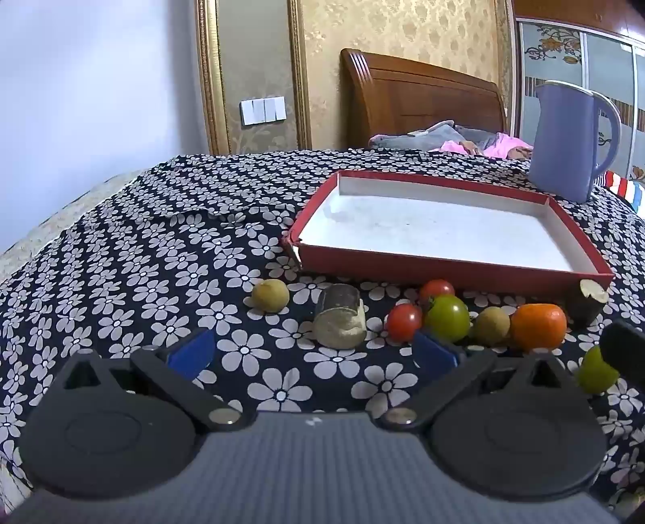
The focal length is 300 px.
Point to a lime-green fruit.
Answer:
(595,372)

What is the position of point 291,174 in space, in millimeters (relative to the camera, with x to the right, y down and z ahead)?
(-39, -149, 530)

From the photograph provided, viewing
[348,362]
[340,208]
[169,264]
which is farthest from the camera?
[340,208]

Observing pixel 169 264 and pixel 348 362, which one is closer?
pixel 348 362

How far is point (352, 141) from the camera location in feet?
4.08

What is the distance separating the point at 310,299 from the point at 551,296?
21.8cm

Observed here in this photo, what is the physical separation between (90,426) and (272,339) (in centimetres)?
15.5

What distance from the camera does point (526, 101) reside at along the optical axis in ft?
7.89

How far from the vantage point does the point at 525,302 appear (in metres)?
0.21

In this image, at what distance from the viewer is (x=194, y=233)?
0.35m

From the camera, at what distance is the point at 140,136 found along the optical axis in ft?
2.67

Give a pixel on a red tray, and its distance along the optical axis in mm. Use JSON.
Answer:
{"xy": [451, 271], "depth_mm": 218}

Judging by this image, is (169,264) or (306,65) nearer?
(169,264)

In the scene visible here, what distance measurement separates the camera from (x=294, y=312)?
0.746 ft

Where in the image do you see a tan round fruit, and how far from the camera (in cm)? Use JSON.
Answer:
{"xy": [491, 325], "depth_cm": 17.3}

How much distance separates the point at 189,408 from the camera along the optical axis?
0.06 metres

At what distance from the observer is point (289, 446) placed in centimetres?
5.3

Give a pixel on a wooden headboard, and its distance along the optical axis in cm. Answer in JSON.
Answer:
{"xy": [419, 105], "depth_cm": 133.4}

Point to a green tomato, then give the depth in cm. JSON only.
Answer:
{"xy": [448, 318], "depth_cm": 17.7}

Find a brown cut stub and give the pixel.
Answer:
[588, 300]

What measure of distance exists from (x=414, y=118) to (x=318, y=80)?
0.55 metres

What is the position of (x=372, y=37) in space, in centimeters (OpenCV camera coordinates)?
(28.6, -105.3, 113.8)

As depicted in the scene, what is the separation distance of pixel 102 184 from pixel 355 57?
42.58 inches
